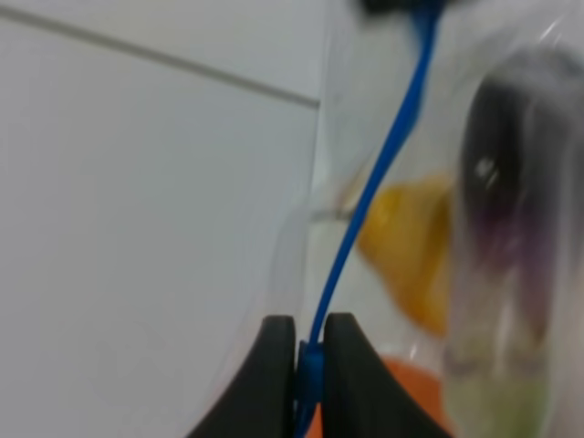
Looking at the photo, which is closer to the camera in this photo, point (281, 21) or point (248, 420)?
point (248, 420)

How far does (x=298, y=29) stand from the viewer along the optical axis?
45.7cm

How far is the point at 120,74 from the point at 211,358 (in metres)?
0.209

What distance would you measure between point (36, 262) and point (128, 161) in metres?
0.090

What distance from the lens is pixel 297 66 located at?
1.474ft

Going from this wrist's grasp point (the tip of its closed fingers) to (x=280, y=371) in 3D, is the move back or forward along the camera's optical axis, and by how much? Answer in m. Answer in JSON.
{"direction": "back", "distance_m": 0.028}

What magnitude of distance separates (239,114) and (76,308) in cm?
18.2

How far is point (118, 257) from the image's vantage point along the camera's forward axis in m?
0.365

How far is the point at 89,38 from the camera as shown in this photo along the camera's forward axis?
1.293ft

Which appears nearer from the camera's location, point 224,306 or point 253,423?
point 253,423

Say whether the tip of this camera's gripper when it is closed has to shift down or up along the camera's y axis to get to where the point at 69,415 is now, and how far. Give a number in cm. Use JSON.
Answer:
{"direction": "down", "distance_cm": 8.4}

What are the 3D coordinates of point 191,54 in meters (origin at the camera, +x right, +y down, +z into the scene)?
(-0.080, -0.127, 0.419)

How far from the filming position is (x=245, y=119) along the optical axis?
42.4 cm

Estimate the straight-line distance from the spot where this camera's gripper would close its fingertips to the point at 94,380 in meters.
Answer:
0.260

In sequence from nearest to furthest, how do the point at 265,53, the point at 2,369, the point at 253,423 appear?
the point at 253,423 → the point at 2,369 → the point at 265,53

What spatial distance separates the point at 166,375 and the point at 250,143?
17.7cm

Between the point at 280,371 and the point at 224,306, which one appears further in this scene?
the point at 224,306

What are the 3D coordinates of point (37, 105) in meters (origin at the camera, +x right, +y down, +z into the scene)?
(-0.172, -0.078, 0.370)

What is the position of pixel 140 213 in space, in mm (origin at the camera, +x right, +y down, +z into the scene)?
(-106, -6, 377)

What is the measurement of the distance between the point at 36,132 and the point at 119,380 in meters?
0.169

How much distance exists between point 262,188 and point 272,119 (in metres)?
0.057

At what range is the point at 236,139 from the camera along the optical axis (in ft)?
1.370

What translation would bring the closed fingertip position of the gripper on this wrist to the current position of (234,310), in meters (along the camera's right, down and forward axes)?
(-0.047, 0.032, 0.263)

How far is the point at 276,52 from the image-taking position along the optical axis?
1.468 ft

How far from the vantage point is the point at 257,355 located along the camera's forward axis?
0.101 m

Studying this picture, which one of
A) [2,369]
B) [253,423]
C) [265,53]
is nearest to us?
[253,423]

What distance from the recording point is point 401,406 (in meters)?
0.085
